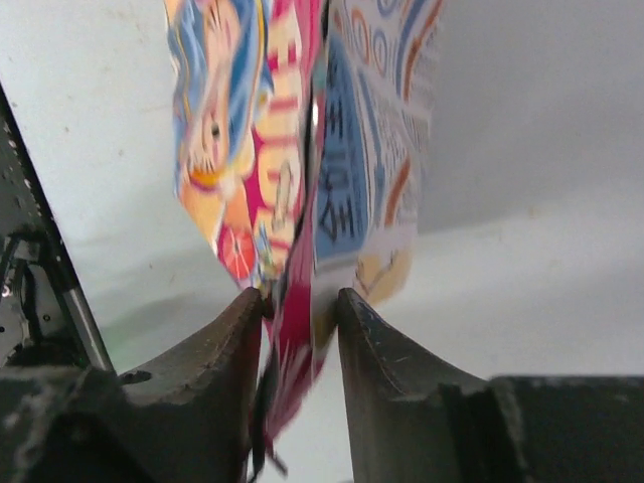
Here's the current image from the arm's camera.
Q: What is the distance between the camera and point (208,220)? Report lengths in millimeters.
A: 188 millimeters.
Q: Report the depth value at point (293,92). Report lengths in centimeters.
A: The camera is 14.1 centimeters from point (293,92).
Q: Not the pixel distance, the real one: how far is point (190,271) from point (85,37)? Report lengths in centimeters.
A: roughly 20.8 centimeters
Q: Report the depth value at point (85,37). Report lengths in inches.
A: About 12.9 inches.
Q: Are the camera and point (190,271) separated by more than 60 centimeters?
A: no
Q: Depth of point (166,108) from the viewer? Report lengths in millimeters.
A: Looks like 352 millimeters.
